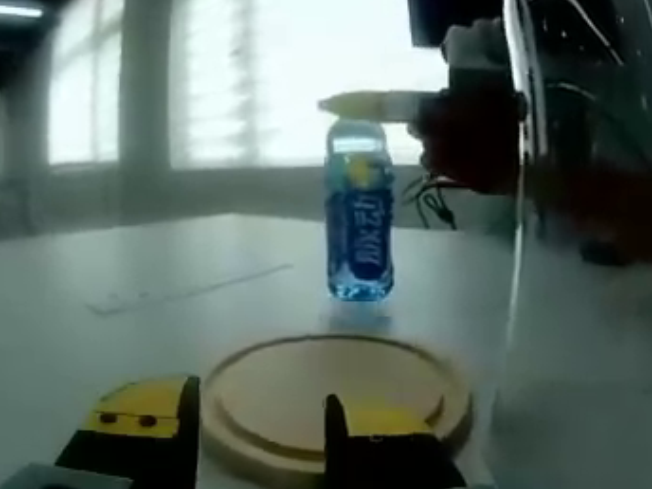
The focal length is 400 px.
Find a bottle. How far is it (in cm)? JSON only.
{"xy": [359, 169], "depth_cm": 38.3}
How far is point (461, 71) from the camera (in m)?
0.323
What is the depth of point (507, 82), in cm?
30.7
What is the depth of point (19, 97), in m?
4.509
